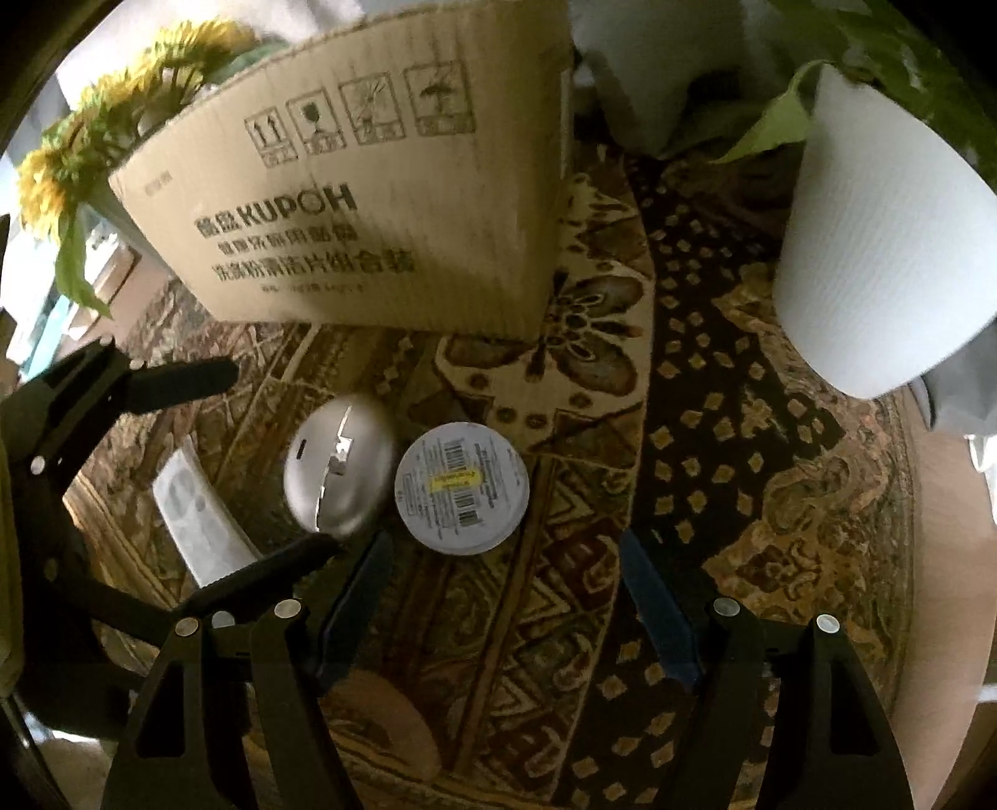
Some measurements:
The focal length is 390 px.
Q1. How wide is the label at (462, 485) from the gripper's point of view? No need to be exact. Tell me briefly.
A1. Something like 0.05 m.

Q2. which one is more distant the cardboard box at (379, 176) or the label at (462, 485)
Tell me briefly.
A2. That would be the label.

